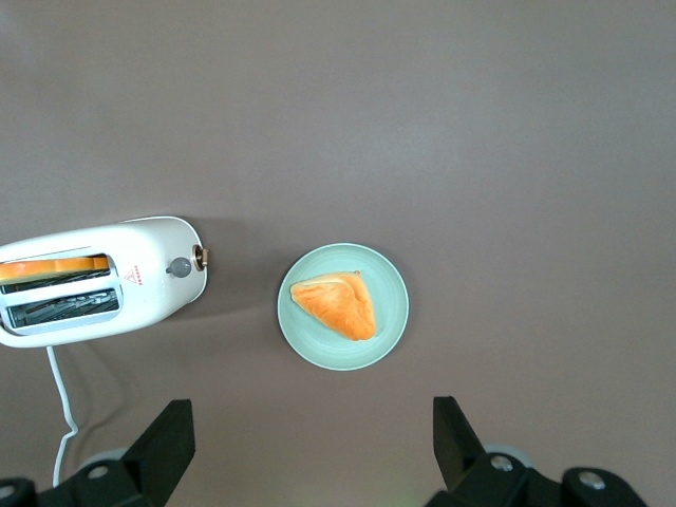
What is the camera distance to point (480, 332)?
0.654 meters

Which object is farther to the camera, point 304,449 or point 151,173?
point 304,449

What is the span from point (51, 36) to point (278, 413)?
660mm

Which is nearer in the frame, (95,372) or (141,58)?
(141,58)

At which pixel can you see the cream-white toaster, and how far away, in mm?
(99,282), 472 mm

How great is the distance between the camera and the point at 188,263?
48.6cm

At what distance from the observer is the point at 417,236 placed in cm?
63.1

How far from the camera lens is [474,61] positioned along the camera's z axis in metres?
0.600

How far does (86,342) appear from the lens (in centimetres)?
64.0

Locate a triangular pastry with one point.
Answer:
(336,306)

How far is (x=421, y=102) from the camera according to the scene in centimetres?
60.6

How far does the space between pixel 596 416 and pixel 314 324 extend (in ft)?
1.642

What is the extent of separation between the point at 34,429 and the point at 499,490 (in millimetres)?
817

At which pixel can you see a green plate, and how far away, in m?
(394, 317), 0.636 m

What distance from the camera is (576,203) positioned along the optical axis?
0.631m

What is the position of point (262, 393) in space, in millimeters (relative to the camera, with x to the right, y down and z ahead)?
(-130, 225, 658)

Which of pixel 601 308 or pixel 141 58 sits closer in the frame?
pixel 141 58

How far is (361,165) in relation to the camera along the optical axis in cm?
61.5

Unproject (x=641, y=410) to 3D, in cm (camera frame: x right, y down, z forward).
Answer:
(50.4, 26.3, 67.9)

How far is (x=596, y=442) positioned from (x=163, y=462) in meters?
0.790
